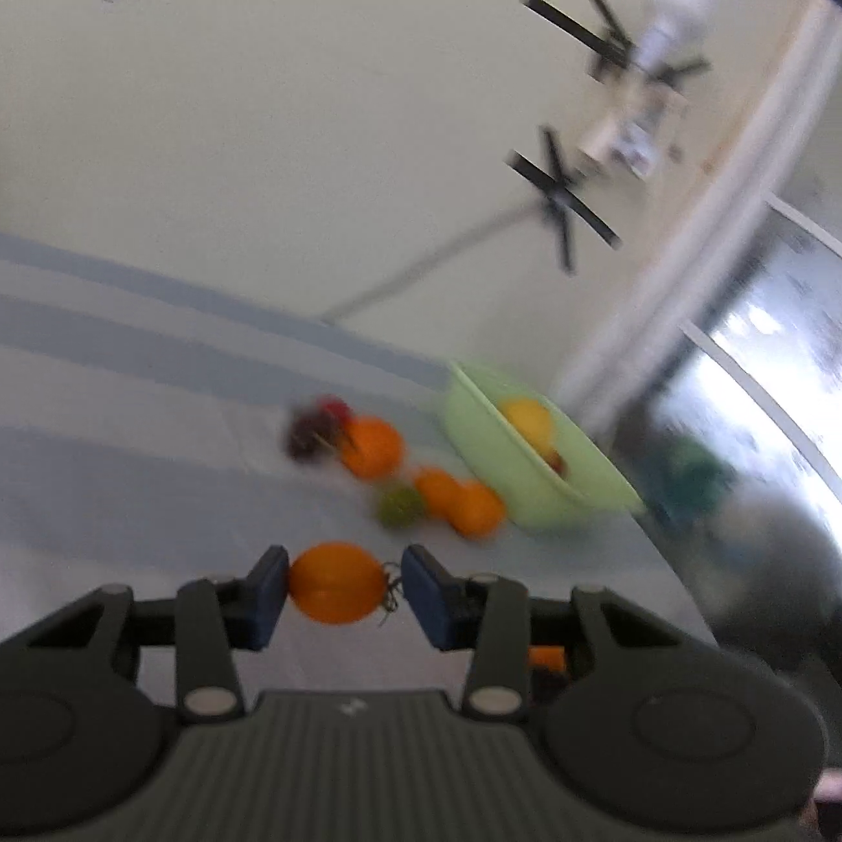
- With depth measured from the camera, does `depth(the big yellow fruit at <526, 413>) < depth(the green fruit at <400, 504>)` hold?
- No.
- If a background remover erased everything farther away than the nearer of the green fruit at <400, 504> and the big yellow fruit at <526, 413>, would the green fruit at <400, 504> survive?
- Yes.
